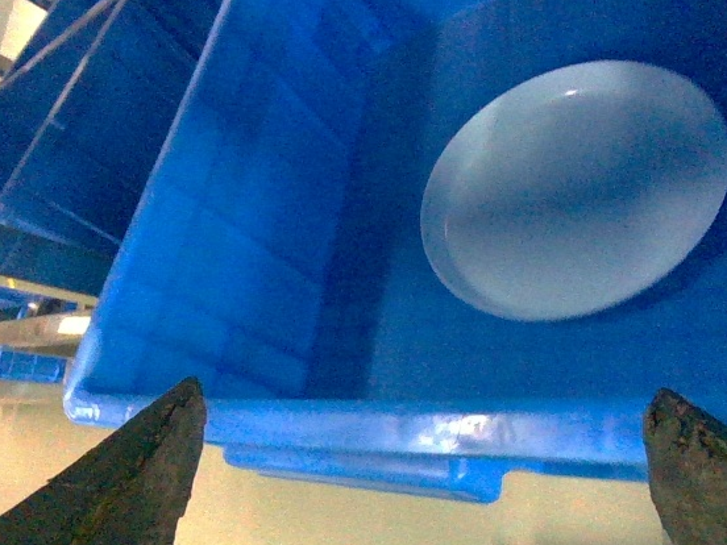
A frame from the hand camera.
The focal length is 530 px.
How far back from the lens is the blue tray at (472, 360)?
0.339 metres
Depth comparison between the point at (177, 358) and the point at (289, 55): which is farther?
the point at (289, 55)
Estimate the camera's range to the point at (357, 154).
0.492 metres
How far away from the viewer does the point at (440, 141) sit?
0.444 metres
